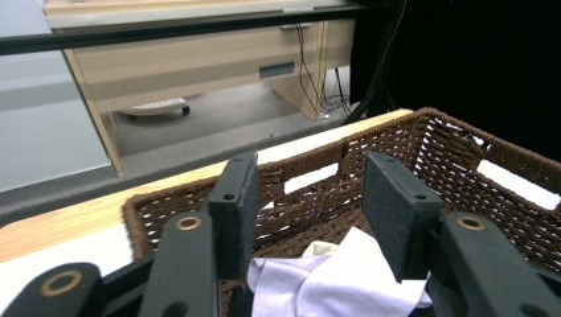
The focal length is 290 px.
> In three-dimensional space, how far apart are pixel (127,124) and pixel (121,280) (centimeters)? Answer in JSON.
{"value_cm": 204.3}
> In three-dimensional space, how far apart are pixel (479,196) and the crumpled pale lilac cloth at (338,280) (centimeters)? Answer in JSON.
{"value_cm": 23.3}
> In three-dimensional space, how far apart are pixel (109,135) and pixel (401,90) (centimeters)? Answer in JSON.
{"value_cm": 156.6}
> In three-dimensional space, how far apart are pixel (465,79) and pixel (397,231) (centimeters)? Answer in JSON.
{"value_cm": 153.3}
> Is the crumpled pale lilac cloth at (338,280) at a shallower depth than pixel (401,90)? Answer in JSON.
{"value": true}
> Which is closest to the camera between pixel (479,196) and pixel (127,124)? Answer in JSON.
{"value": "pixel (479,196)"}
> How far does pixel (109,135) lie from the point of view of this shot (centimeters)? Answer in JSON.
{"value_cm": 140.0}
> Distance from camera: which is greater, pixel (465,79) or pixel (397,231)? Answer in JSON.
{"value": "pixel (465,79)"}
